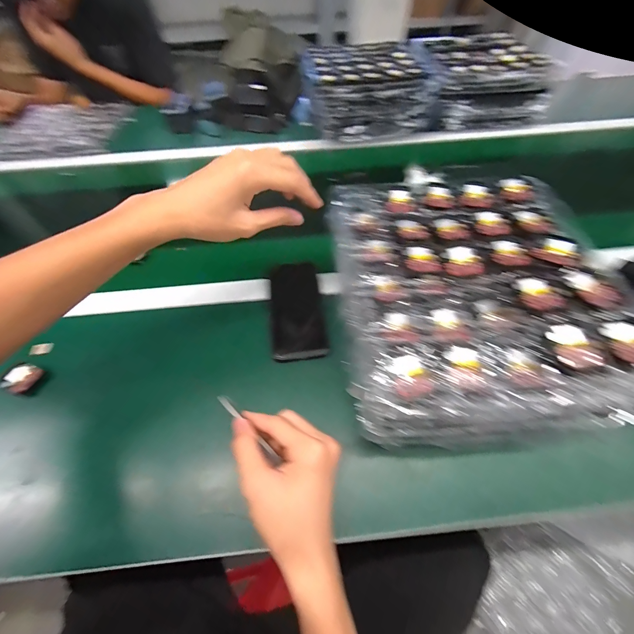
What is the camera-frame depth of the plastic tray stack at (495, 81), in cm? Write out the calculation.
Edges: (430, 63), (553, 63)
Physical size parallel to the image plane ≈ 32.5 cm
Size in pixels = 553 − 430 = 123 px
Focal length ≈ 290 px
Depth = focal length × physical size / size in pixels = 290 × 32.5 / 123 = 76.6 cm
